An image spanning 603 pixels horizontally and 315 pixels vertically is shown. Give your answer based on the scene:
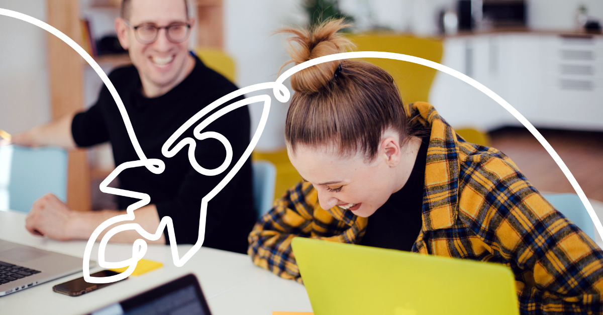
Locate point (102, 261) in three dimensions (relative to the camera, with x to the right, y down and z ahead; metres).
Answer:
(-0.43, 0.23, 1.19)

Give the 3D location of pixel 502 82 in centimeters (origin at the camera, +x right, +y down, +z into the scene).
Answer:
(225, -84, 612)

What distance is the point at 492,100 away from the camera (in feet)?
19.5

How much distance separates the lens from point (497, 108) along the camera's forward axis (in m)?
6.26

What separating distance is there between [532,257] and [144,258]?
0.84 meters

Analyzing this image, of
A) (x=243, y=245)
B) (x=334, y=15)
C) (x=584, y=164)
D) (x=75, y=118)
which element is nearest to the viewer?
(x=243, y=245)

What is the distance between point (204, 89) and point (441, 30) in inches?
198

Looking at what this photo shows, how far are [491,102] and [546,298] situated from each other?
544 centimetres

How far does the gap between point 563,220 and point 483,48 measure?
17.5 feet

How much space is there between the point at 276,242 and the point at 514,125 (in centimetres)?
578

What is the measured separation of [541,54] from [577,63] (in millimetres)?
376

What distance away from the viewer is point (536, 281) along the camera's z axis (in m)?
0.91

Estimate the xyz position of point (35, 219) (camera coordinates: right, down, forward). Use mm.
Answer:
(-678, 158, 1398)

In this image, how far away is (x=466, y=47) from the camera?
18.5 ft

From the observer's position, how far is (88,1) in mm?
3412

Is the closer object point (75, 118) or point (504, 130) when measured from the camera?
point (75, 118)

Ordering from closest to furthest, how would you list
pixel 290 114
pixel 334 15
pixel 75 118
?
pixel 290 114 → pixel 75 118 → pixel 334 15

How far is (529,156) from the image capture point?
532cm

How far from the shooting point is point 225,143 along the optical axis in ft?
2.97

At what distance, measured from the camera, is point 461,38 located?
18.2 ft

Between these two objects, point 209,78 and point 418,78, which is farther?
point 418,78

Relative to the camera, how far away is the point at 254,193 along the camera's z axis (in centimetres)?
172

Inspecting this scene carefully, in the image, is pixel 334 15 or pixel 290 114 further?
pixel 334 15
